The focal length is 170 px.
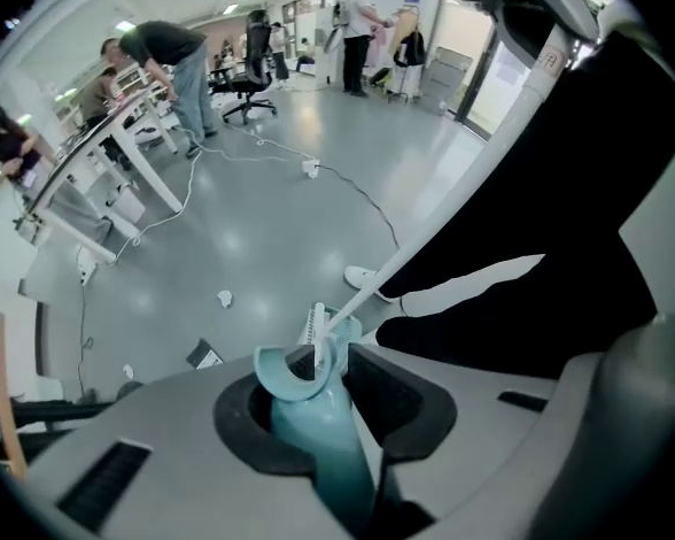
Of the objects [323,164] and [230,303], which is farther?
[323,164]

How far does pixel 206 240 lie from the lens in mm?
876

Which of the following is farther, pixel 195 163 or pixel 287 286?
pixel 195 163

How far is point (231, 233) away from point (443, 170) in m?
1.83

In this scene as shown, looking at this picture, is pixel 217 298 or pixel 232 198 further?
pixel 232 198

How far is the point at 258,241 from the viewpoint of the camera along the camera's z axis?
2.964ft

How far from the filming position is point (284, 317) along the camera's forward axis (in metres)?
0.77

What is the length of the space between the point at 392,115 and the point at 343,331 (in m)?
2.62

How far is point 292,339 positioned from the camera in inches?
29.02

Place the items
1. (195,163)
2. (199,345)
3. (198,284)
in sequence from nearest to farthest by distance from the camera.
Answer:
1. (199,345)
2. (198,284)
3. (195,163)

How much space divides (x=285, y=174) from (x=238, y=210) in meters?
0.44

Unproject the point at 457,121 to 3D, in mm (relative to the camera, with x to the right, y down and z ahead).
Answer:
(2135, -2587, 2089)

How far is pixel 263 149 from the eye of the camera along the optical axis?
123.6 centimetres

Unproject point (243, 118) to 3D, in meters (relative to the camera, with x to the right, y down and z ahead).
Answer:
(-1.038, -1.676, 1.389)

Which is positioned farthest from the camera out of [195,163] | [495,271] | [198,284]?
[195,163]

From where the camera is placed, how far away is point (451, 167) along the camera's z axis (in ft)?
4.55

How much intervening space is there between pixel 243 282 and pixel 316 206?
0.61m

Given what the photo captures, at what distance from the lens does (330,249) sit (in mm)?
921

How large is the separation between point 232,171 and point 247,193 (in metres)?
0.34

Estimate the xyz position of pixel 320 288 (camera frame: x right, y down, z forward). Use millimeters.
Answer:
(-81, 93, 837)

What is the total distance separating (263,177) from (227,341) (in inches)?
42.78

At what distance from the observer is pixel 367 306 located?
0.83m

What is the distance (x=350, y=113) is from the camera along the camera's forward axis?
65.30 inches
